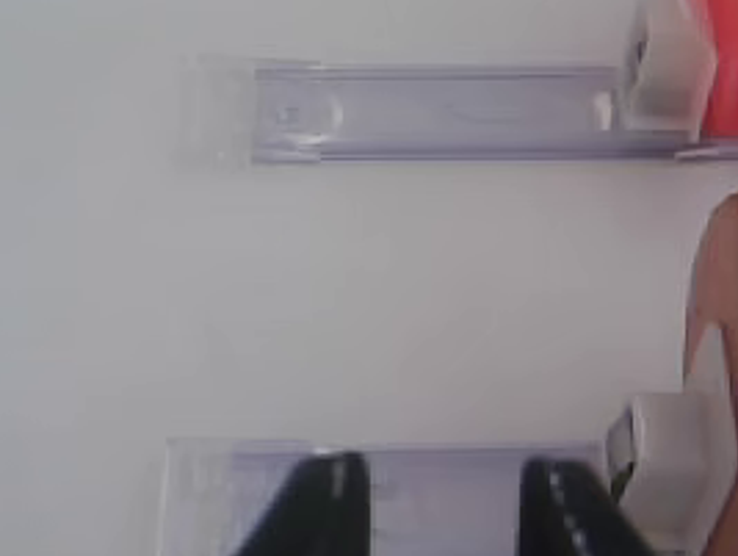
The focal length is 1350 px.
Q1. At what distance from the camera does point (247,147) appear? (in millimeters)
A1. 380 millimeters from the camera.

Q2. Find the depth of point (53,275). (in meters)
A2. Depth: 0.36 meters.

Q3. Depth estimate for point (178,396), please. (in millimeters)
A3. That's 342 millimeters.

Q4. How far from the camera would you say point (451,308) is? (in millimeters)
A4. It's 351 millimeters away.

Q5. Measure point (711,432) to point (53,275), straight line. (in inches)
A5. About 7 inches.

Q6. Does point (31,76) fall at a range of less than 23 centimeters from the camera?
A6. No

